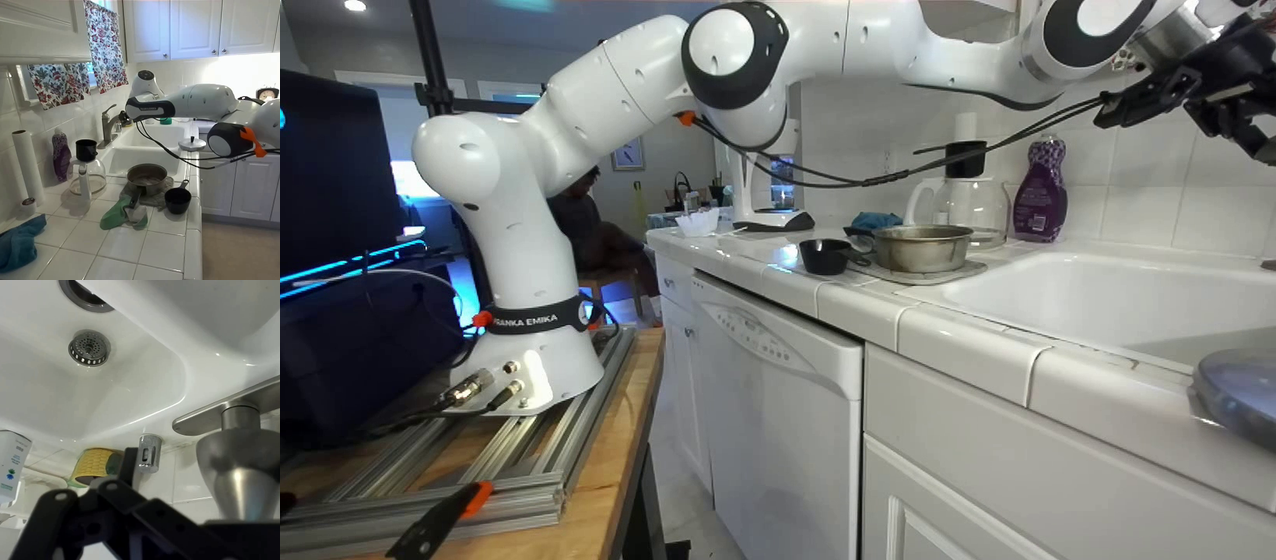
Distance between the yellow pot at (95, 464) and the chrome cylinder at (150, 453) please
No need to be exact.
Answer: 14 centimeters
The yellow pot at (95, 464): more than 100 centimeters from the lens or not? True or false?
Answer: false
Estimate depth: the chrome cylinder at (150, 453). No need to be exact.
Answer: 52 centimeters
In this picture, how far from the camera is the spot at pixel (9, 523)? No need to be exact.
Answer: 105 centimeters
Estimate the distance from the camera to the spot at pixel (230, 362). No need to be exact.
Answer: 36 centimeters
